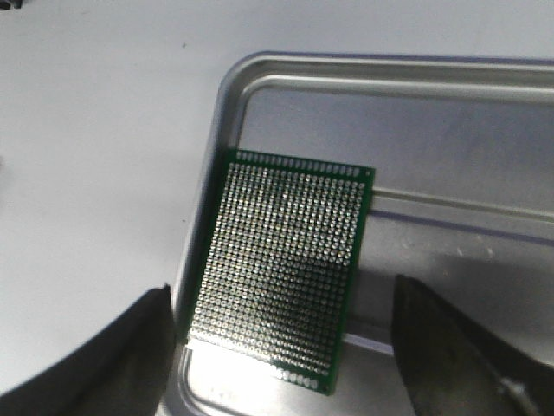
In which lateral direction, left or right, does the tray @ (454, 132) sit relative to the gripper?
right
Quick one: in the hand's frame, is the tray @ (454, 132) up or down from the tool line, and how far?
4.0 centimetres up.
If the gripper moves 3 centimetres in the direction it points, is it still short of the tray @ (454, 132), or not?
Yes.
